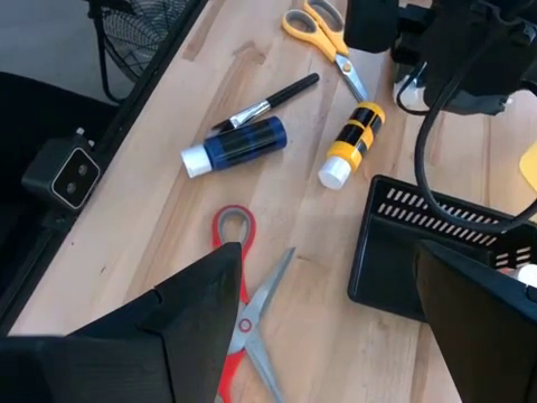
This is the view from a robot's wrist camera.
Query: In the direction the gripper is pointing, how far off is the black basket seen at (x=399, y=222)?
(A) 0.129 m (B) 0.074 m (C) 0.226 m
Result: (C)
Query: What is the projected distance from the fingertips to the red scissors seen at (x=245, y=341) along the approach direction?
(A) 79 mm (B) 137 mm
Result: (B)
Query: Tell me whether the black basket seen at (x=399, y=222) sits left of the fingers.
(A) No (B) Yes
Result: (A)
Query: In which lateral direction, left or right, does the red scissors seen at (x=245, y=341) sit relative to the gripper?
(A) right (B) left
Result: (B)
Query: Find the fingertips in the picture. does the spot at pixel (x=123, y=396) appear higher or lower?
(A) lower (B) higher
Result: (A)
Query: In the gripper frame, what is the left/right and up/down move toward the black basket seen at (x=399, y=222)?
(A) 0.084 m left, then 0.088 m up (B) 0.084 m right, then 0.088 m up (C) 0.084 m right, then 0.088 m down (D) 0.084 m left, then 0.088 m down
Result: (C)
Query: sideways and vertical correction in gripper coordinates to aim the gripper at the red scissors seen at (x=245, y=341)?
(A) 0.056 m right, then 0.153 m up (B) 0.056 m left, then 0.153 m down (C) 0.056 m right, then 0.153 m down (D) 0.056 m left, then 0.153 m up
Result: (B)
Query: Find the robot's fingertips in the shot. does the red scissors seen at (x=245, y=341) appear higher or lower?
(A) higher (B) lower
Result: (B)
